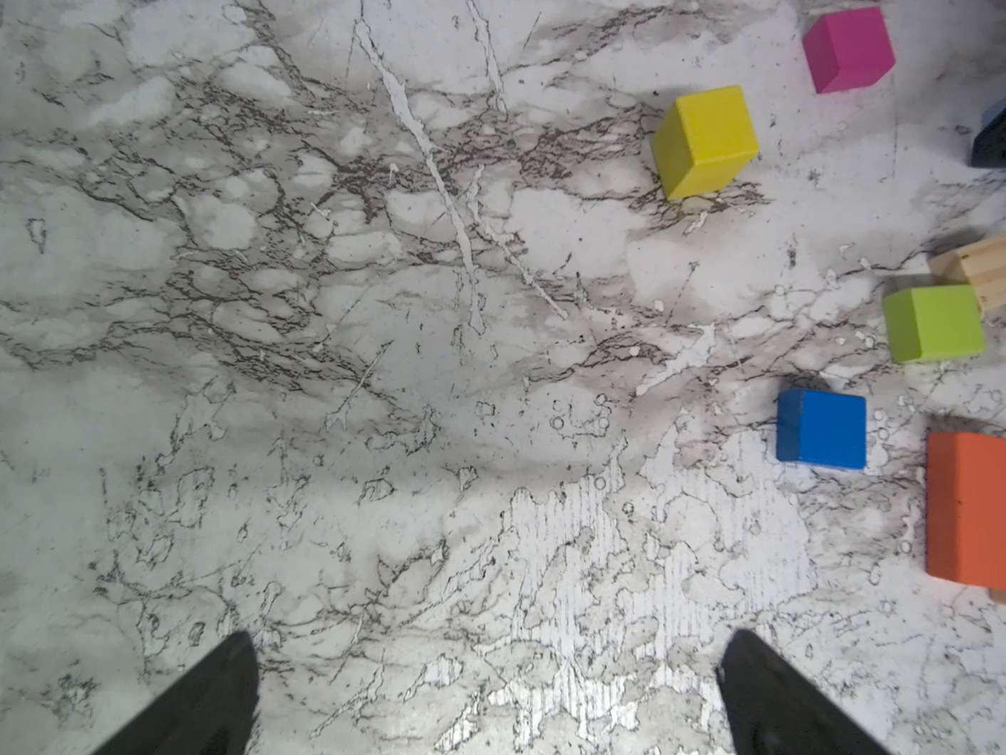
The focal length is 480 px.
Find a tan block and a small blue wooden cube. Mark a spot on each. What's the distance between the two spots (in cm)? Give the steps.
Tan block: pixel (990, 265), depth ≈ 21.8 cm
Small blue wooden cube: pixel (819, 416), depth ≈ 20.5 cm
Gap in the image plane ≈ 10.9 cm
Depth gap = 21.8 - 20.5 = 1.3 cm
Straight-line distance = sqrt(gap in the image plane^2 + depth gap^2) = sqrt(10.9^2 + 1.3^2) = 11.0 cm
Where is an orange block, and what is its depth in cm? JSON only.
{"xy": [975, 499], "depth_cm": 20.4}
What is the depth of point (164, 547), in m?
0.200
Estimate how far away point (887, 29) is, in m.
0.249
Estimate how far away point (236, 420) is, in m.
0.208
